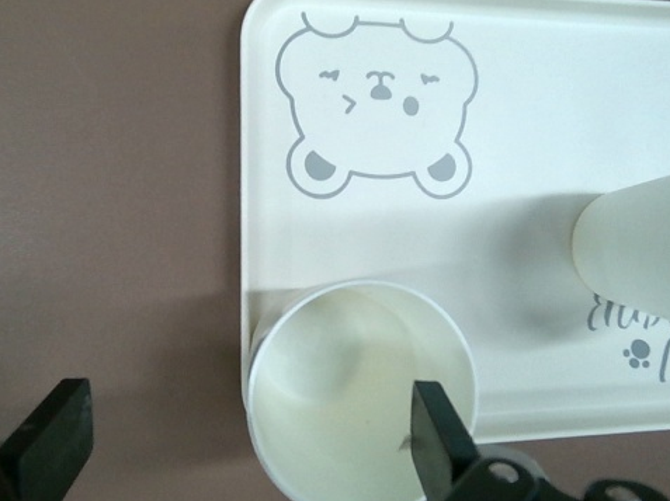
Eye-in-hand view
Input: is the tray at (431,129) left of the jaws
Reply YES or NO.
Output: NO
Input: Please say if the cup at (339,359) is on the left or right of the tool.
Output: It's right for the cup at (339,359).
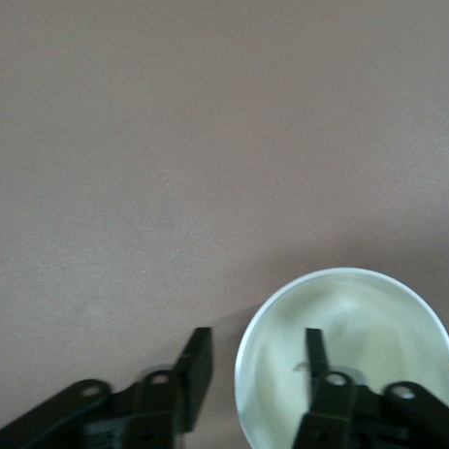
Input: is the cup left of the jaws
Reply YES or NO.
Output: NO
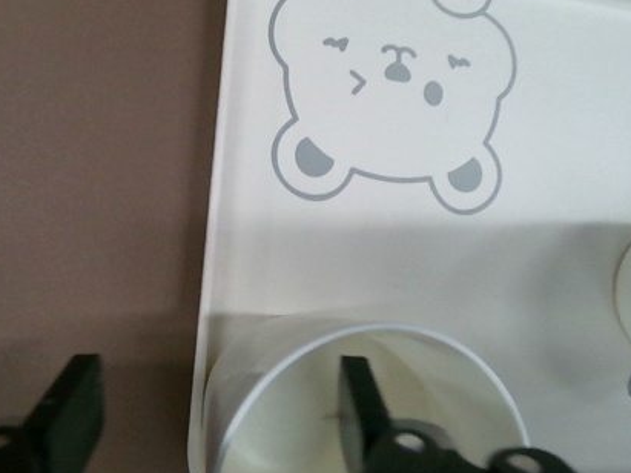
Input: is the tray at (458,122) left of the jaws
Reply YES or NO.
Output: NO
